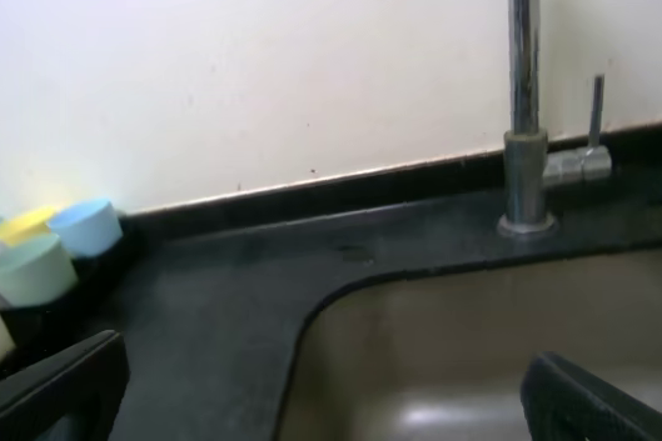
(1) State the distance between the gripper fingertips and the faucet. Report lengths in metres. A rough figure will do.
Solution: around 0.36 m
